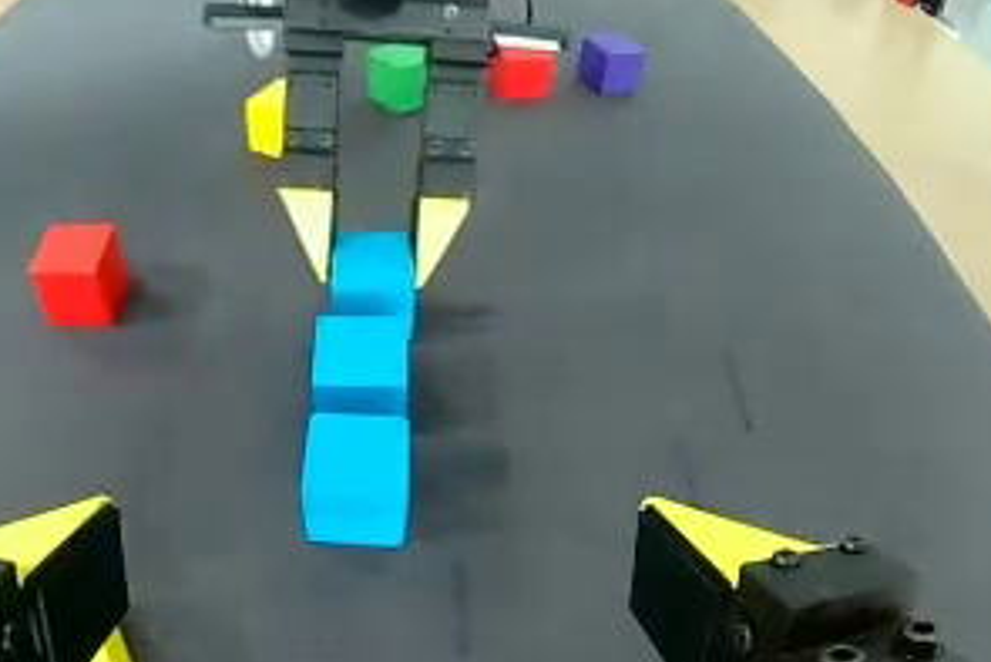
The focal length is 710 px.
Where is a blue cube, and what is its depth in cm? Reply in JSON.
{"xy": [357, 468], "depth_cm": 19.5}
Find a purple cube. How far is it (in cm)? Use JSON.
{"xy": [609, 58], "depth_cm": 41.6}
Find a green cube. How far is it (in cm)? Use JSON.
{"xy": [394, 65], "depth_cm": 39.0}
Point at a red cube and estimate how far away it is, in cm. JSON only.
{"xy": [82, 267], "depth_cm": 25.4}
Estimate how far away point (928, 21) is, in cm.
317.6
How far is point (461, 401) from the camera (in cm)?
25.2
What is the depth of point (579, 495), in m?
0.222
